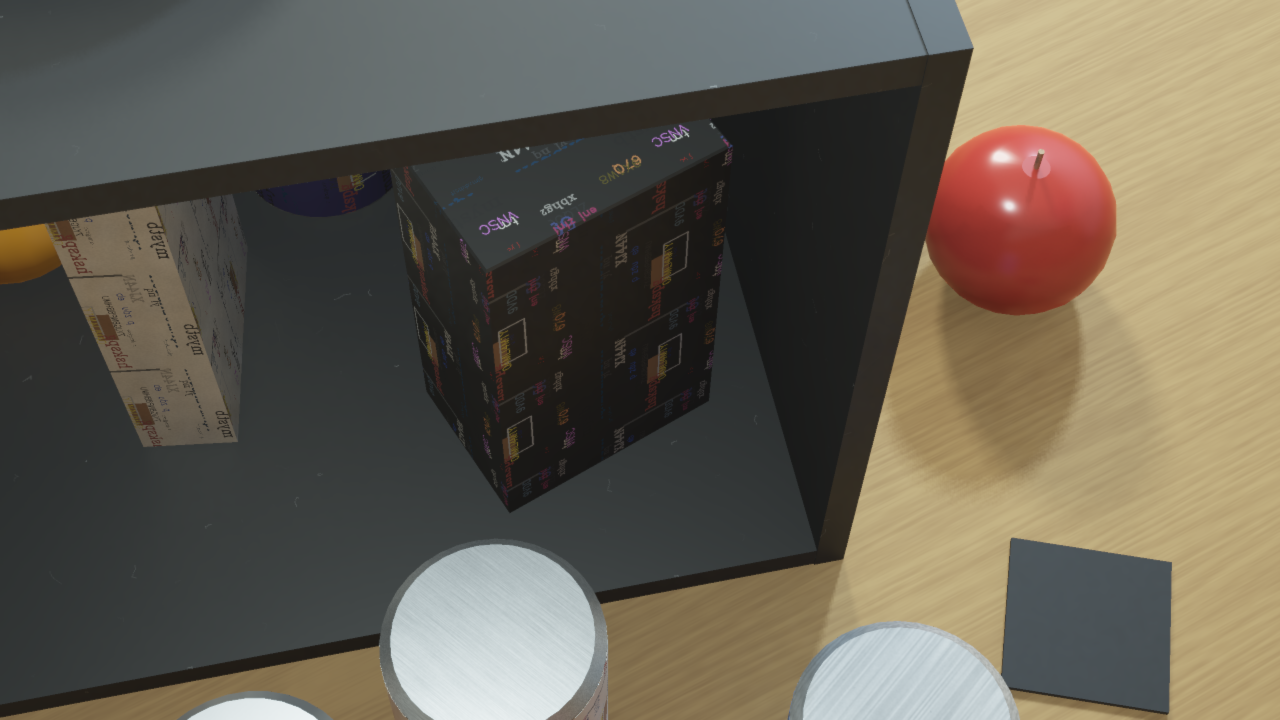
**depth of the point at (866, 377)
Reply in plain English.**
The distance from the camera to the point at (866, 377) comes out to 61.1 centimetres.

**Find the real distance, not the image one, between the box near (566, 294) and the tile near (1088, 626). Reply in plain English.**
The vector from the box near (566, 294) to the tile near (1088, 626) has a length of 25.3 centimetres.

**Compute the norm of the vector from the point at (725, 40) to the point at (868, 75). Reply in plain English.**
The Euclidean distance from the point at (725, 40) to the point at (868, 75) measures 3.8 centimetres.

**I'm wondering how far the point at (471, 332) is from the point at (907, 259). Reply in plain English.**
The point at (907, 259) and the point at (471, 332) are 16.4 centimetres apart.

